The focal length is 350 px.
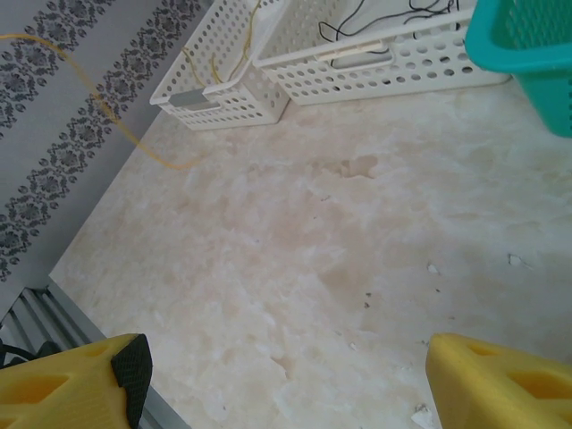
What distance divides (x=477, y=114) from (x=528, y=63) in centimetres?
13.3

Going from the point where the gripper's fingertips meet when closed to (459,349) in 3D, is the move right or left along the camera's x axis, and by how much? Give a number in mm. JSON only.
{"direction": "right", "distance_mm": 39}

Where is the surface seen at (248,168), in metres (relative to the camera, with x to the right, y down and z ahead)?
(-0.048, -0.062, 0.441)

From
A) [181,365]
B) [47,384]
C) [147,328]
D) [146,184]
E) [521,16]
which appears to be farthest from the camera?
[146,184]

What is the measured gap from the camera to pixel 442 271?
24.9cm

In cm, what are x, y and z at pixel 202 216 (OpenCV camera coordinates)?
(-10.6, -0.2, 44.5)

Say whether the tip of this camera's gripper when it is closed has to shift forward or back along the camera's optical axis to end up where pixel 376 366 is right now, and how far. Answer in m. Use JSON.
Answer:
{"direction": "forward", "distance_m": 0.148}

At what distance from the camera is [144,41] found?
2.393ft

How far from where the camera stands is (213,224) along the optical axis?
1.389 feet

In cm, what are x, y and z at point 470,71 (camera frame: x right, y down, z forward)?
(15.6, -12.4, 29.5)

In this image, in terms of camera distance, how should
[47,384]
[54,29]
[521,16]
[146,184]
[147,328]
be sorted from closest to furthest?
[47,384] → [521,16] → [147,328] → [146,184] → [54,29]

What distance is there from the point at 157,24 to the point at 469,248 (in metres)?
0.77

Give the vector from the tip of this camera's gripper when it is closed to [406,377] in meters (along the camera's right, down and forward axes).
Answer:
(0.078, 0.069, 0.135)

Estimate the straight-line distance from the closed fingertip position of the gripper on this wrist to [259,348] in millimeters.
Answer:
223

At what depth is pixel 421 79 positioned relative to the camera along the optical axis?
322 mm

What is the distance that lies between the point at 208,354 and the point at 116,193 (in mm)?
418

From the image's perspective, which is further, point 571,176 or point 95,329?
point 95,329

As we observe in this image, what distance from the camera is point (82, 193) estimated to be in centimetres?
69.2

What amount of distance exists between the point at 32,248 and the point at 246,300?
53.2 cm

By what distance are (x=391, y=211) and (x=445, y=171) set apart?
0.176ft

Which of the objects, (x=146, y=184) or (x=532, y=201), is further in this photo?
(x=146, y=184)

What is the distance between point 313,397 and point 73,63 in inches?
27.79

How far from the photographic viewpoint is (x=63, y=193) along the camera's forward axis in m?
0.67

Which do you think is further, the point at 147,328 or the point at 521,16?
the point at 147,328

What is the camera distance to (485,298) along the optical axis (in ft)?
0.74

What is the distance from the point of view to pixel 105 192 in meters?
0.66

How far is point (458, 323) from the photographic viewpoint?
22.7 centimetres
